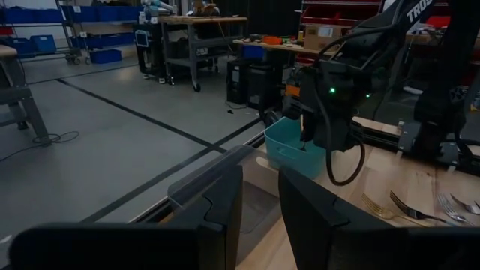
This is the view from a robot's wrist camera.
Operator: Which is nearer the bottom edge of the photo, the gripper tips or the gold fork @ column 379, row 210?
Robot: The gold fork @ column 379, row 210.
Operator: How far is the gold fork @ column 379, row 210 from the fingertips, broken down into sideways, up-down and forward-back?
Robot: 24.5cm right, 22.6cm down, 28.0cm forward.
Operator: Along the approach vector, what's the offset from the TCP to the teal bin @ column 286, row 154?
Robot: 35.3cm.
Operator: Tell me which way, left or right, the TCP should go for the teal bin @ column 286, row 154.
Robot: Right.
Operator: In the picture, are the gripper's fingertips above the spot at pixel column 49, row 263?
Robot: Yes.
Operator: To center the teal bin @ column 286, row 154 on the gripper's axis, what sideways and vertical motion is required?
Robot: 7.8cm right, 14.5cm down.
